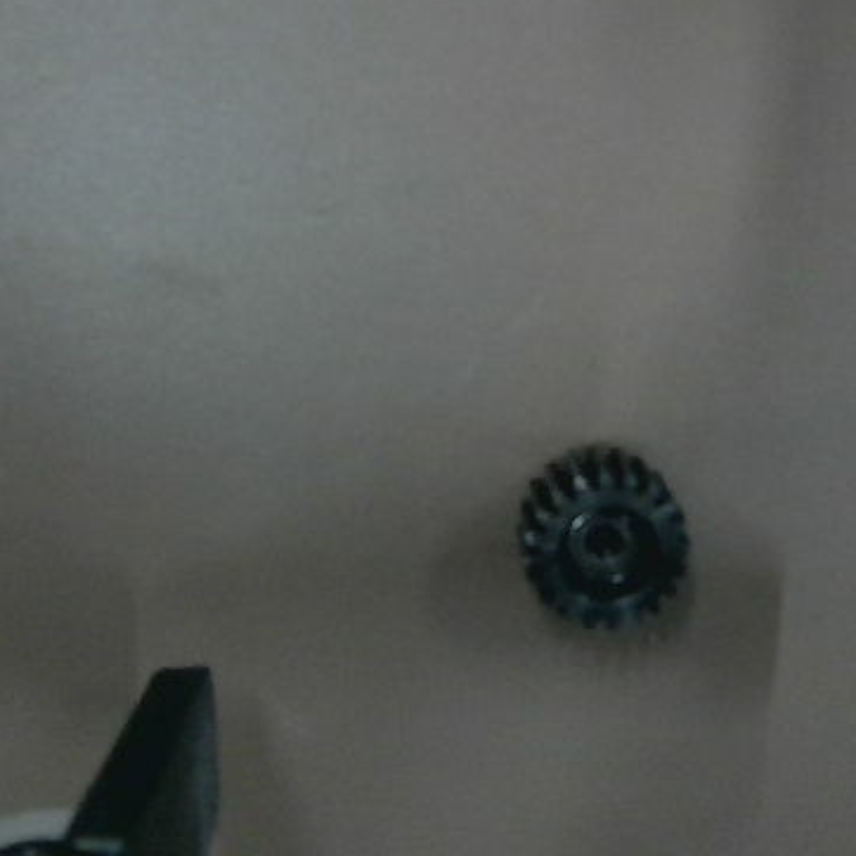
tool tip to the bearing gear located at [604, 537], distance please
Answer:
That's about 31 millimeters.
